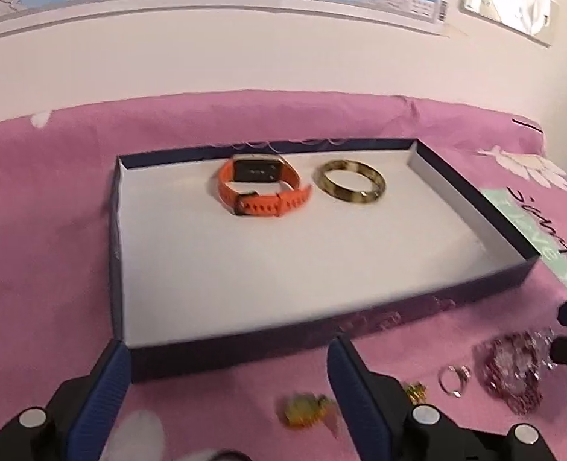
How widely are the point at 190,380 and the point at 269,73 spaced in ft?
1.086

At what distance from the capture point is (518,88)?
1.684 feet

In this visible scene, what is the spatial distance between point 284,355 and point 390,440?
12.0 cm

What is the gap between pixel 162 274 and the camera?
220 mm

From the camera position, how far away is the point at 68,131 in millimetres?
319

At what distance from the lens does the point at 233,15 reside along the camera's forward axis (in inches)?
13.10

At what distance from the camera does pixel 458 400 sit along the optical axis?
17.7 centimetres

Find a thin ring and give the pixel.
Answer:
(455, 379)

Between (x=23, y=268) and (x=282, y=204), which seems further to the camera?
(x=282, y=204)

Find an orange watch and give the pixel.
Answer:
[262, 189]

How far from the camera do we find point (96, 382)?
81 millimetres

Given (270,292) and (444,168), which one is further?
(444,168)

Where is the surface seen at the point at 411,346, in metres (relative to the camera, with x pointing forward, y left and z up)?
(0.204, -0.078, -0.067)

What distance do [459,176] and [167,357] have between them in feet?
0.974

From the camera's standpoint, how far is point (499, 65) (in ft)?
1.556

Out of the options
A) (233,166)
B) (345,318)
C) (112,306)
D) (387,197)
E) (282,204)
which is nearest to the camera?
(112,306)

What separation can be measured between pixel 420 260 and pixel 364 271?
0.051m

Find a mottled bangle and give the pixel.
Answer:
[350,181]

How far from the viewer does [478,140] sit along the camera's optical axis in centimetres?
51.4

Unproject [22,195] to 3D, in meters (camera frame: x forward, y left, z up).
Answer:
(0.275, 0.234, 0.035)

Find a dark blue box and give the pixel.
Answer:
(346, 326)
